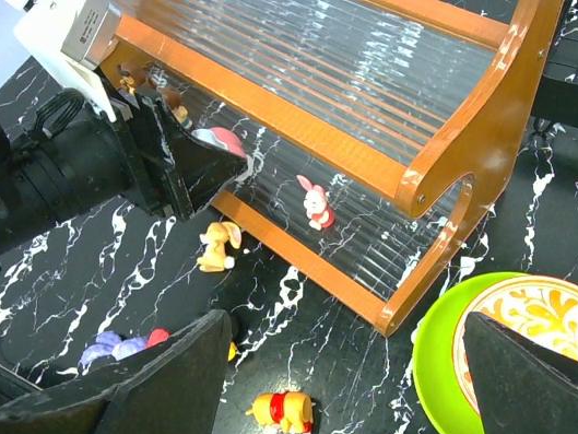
Is the green plate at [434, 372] left or right of the robot hand?

Right.

Is the yellow rabbit left or right of the robot hand?

Left.

Is the red-patterned bowl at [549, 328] left or right of the robot hand?

Right.

Is the orange bear left or right of the robot hand?

Left.

Looking down the gripper's axis, how far ahead of the tips is the orange bear?

About 4.3 cm.

Would moving the gripper 10 cm in its pointing direction leave it still before the green plate?

No.

